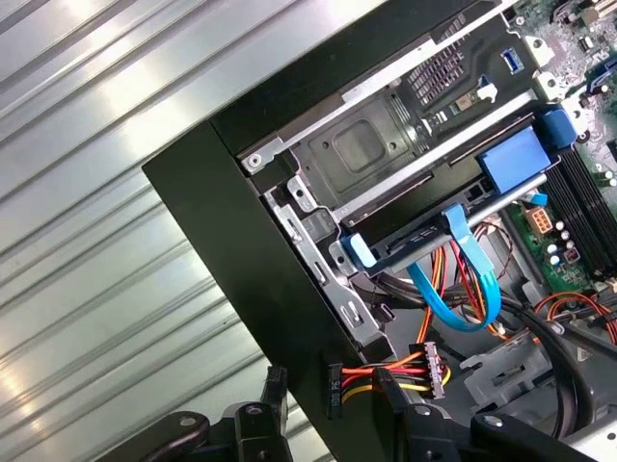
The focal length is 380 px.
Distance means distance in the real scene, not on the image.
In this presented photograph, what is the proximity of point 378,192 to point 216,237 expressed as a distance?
0.249 ft

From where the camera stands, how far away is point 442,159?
176 mm

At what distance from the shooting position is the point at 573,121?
16.8cm

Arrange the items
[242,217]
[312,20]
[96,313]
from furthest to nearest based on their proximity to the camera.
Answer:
[96,313], [312,20], [242,217]

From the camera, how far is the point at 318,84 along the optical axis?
154 millimetres

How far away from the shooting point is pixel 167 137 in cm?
33.0

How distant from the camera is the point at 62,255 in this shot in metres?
0.340

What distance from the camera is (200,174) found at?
0.158 m

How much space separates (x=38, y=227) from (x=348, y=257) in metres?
0.307

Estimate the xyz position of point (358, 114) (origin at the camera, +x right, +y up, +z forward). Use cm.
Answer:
(4.2, 10.3, 32.0)

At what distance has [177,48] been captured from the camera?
1.055 feet

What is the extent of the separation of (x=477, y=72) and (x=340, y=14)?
0.532 feet

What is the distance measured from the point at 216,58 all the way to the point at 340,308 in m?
0.257

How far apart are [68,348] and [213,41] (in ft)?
0.999

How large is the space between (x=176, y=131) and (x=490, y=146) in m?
0.256

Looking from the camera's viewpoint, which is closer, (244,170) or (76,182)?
(244,170)

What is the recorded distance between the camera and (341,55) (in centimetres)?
15.2

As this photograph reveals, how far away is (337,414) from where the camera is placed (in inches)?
6.01

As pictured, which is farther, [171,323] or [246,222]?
[171,323]

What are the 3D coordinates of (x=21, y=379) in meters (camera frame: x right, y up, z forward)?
(-0.266, -0.134, 0.350)

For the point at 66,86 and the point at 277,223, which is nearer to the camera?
the point at 277,223

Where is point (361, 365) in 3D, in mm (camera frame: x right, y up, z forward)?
(23, -56, 166)

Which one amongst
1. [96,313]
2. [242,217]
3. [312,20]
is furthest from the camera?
[96,313]
